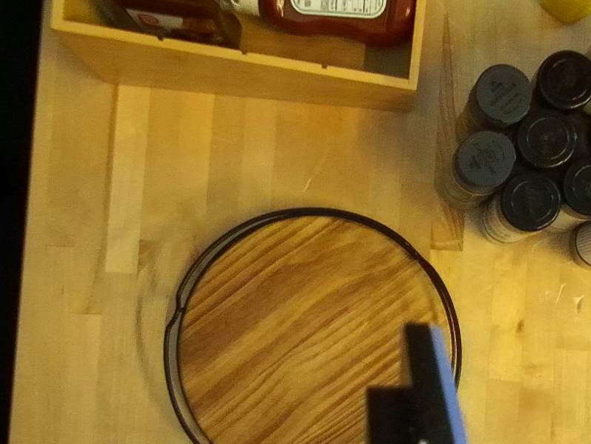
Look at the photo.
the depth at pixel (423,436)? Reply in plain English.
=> From the lens, pixel (423,436) is about 0.109 meters away.
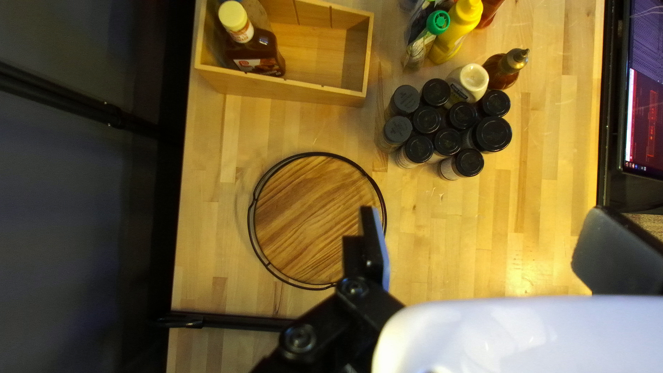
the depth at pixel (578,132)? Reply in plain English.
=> From the lens, pixel (578,132) is about 0.667 meters away.
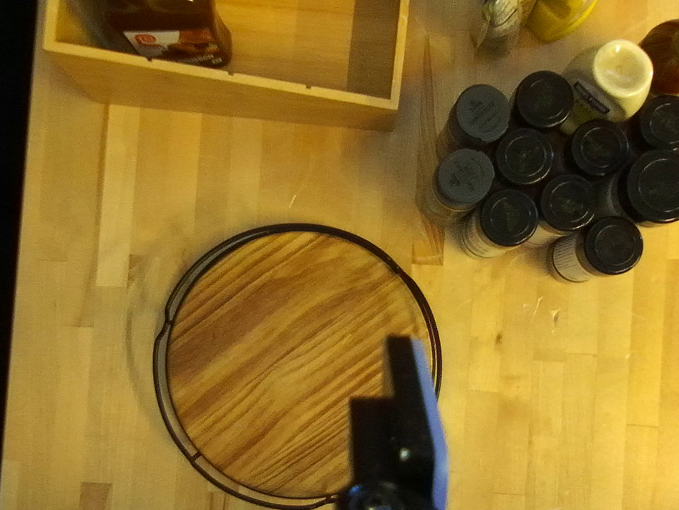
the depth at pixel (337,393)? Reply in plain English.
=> From the lens, pixel (337,393) is about 0.638 meters away.
